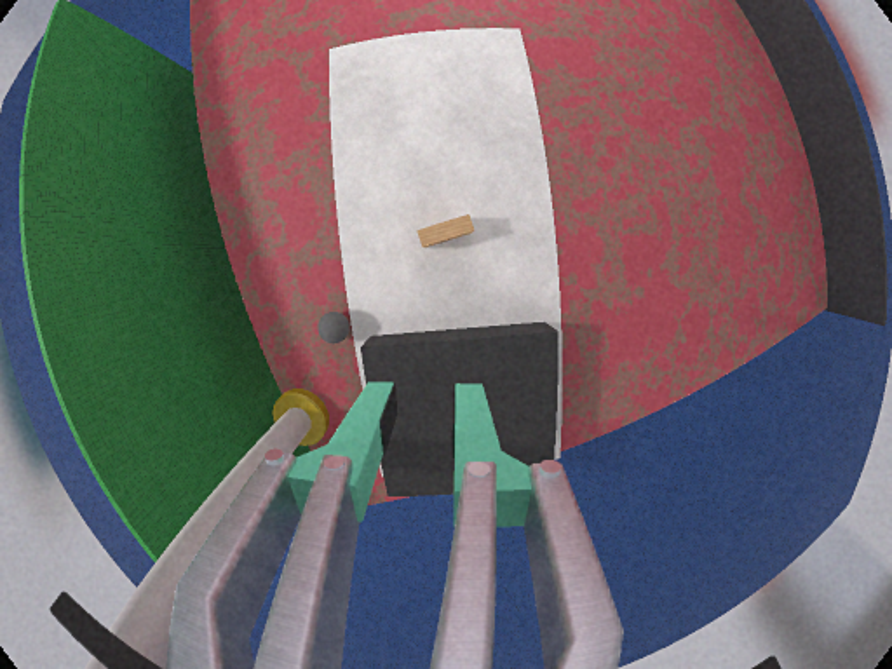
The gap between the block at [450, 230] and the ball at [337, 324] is 136 mm.
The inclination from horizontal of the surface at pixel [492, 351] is 0°.
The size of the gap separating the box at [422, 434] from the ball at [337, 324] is 28 mm.
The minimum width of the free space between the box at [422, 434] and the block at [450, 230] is 110 mm.
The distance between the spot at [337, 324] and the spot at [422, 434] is 177 mm.
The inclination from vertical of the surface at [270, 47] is 90°.
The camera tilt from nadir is 13°.
